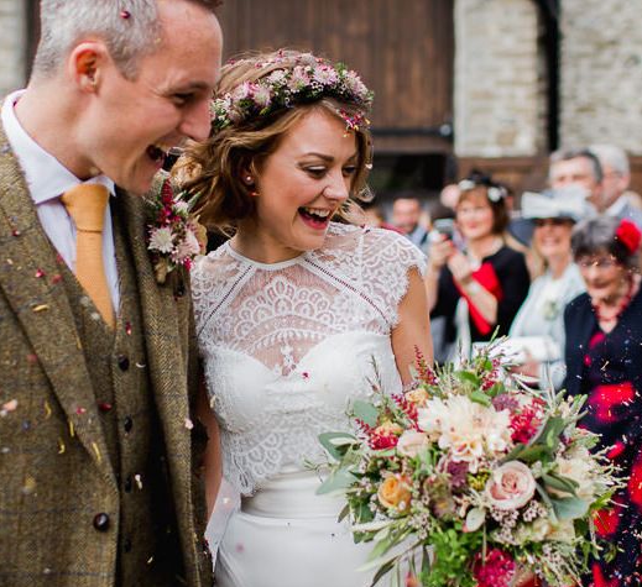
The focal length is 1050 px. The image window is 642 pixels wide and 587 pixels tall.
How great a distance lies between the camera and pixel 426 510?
7.65 feet

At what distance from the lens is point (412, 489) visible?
234cm

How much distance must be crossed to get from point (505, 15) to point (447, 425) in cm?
1124

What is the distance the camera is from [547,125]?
1368 cm

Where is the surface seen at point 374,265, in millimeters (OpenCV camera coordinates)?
(156, -84, 3111)

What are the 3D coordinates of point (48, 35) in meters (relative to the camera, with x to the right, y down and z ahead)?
(-0.58, -0.55, 2.22)

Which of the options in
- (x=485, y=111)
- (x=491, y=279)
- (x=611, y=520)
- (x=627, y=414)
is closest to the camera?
(x=611, y=520)

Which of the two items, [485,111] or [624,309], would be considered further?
[485,111]

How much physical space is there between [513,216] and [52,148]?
731cm

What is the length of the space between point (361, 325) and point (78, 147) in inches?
42.7

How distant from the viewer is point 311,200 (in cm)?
296

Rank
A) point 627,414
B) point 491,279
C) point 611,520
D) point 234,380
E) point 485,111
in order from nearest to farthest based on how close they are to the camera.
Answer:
point 234,380, point 611,520, point 627,414, point 491,279, point 485,111

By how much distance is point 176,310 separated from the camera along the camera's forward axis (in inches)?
95.7

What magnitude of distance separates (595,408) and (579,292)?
1.02 metres

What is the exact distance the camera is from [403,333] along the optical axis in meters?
3.10

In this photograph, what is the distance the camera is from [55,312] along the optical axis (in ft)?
6.92

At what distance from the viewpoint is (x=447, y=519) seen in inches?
92.2

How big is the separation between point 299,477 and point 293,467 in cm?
3

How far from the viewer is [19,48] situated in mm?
12724

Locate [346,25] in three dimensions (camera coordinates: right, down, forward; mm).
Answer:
(319, -3309, 13019)

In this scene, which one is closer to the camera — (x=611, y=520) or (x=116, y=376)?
(x=116, y=376)

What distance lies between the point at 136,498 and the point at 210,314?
0.89 m

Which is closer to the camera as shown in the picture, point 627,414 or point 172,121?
point 172,121
